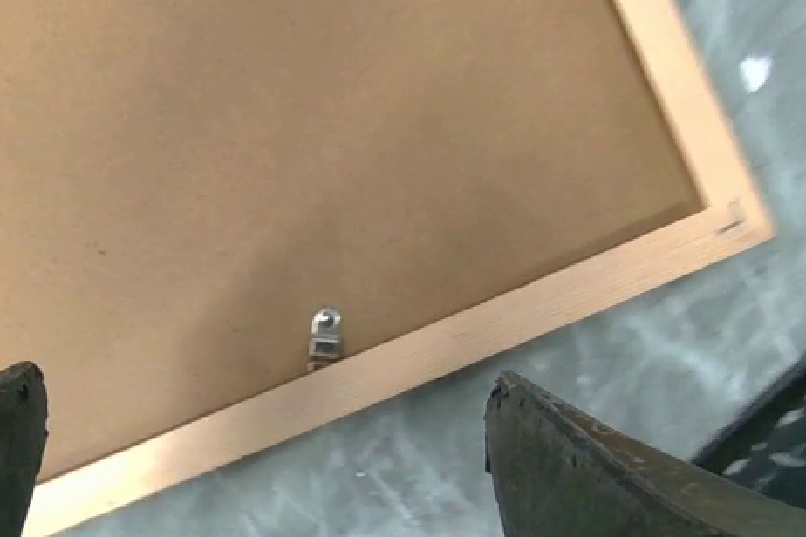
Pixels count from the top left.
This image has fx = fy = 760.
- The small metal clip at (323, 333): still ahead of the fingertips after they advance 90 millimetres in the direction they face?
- no
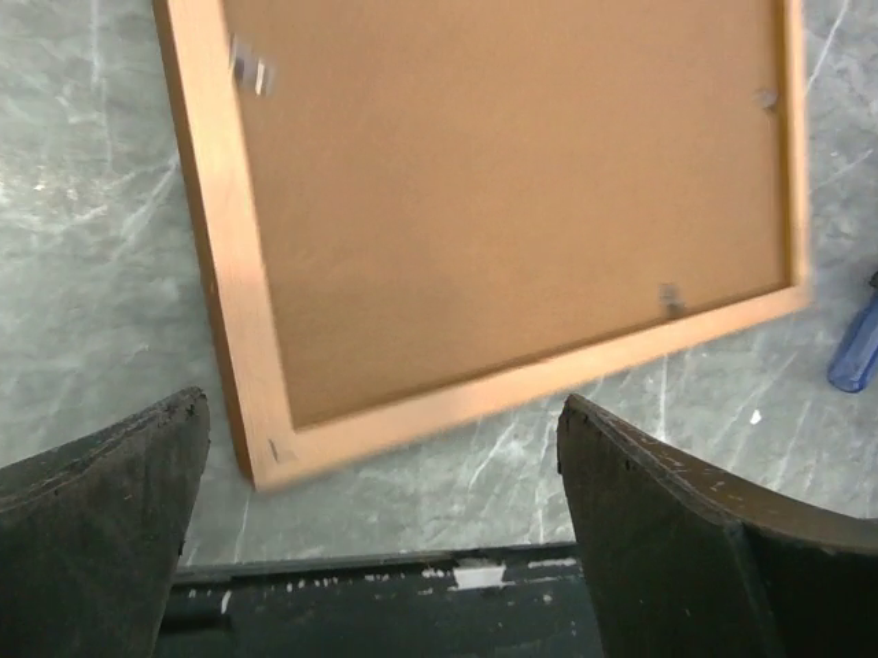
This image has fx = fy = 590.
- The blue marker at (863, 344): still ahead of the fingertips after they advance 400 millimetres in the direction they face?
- no
